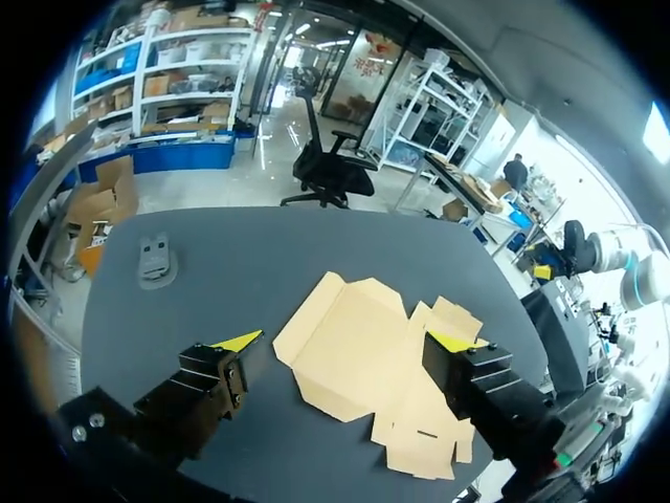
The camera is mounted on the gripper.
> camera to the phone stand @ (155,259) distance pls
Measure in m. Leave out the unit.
0.269
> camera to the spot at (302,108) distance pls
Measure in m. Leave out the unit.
4.291
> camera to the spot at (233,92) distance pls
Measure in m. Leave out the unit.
1.450
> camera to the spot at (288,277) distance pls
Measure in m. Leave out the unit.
0.374
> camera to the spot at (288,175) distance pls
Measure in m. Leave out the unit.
2.021
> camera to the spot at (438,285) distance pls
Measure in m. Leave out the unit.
0.507
